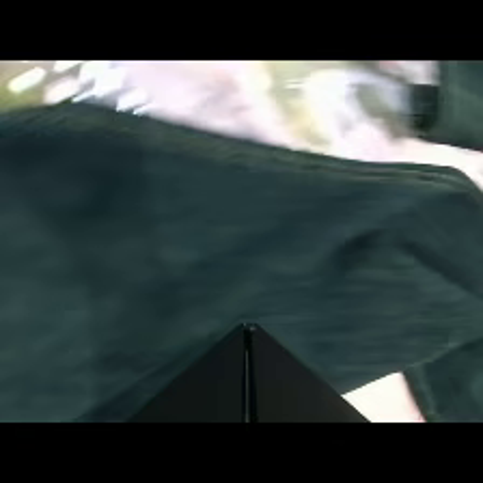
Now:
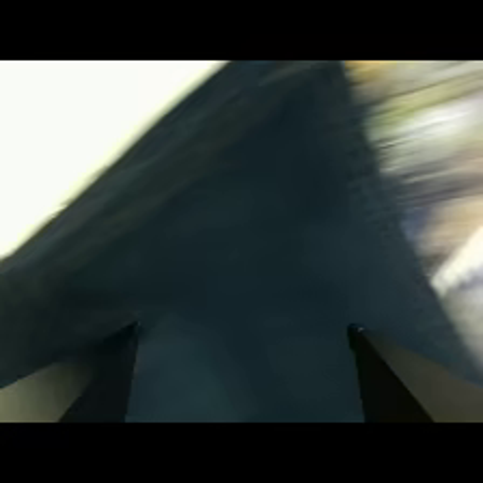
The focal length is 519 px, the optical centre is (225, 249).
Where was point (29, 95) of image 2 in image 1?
out of view
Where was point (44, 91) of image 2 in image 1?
out of view
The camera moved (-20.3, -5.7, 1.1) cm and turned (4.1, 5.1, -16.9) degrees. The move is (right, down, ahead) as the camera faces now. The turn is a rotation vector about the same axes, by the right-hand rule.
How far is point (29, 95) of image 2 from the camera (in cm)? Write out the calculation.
In image 1: out of view, so can't triangulate
Depth by eye ≈ 19.3 cm
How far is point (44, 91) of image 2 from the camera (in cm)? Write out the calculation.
In image 1: out of view, so can't triangulate
Depth by eye ≈ 19.5 cm
